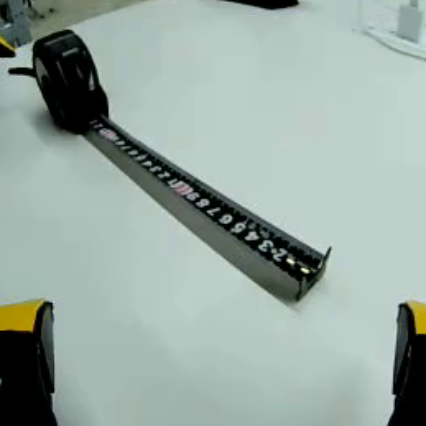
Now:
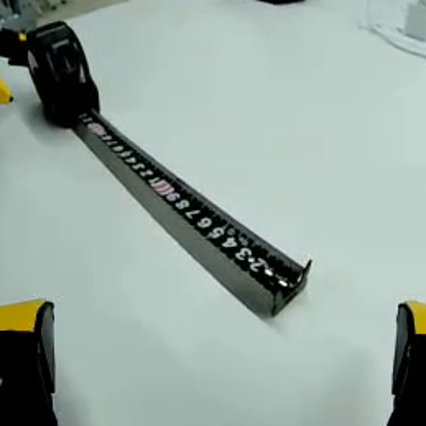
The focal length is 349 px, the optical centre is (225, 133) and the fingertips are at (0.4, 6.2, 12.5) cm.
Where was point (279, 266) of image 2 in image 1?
[300, 255]
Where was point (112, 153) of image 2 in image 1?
[127, 157]
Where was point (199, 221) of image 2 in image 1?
[221, 217]
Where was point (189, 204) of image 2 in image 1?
[210, 203]
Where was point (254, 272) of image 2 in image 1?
[277, 261]
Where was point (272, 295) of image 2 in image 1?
[297, 281]
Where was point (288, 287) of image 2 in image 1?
[310, 273]
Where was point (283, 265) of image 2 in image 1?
[304, 254]
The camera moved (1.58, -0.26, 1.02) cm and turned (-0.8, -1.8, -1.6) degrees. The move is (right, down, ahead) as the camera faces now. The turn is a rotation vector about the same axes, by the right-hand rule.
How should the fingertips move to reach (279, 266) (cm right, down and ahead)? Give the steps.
Same point in image 1: (300, 255)
Lens distortion: noticeable, but triangulation still works here
With the camera's turn undone = (300, 255) rotated by (0.8, 1.8, 1.6) degrees = (308, 253)
Disparity in x = 308 - 279 = 29 px
Pixels from centre = 308 - 225 = 83 px
Depth = (focal length * move right - pixels from centre * move ahead) / disparity = (349 * 1.58 - 83 * 1.02) / 29 = (551.42 - 84.66) / 29 = 466.76 / 29 = 16.1 cm
Right of the camera: about 2.7 cm
Down from the camera: about 6.5 cm
From the fingertips = (right, down, depth) - fingertips = (2.7, 6.5, 16.1) - (0.4, 6.2, 12.5) = (2.3, 0.3, 3.6) cm
Would the fingertips close on that exact spot? no
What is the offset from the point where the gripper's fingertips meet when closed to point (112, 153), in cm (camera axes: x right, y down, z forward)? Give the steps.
Same point in image 1: (127, 157)
Lens distortion: small
With the camera's turn undone = (127, 157) rotated by (0.8, 1.8, 1.6) degrees = (138, 149)
Disparity in x = 138 - 112 = 26 px
Pixels from centre = 138 - 225 = -87 px
Depth = (focal length * move right - pixels from centre * move ahead) / disparity = (349 * 1.58 - (-87) * 1.02) / 26 = (551.42 - (-88.74)) / 26 = 640.16 / 26 = 24.6 cm
Right of the camera: about -8.2 cm
Down from the camera: about 1.5 cm
From the fingertips = (right, down, depth) - fingertips = (-8.2, 1.5, 24.6) - (0.4, 6.2, 12.5) = (-8.6, -4.7, 12.1) cm
Would the fingertips close on that exact spot? no
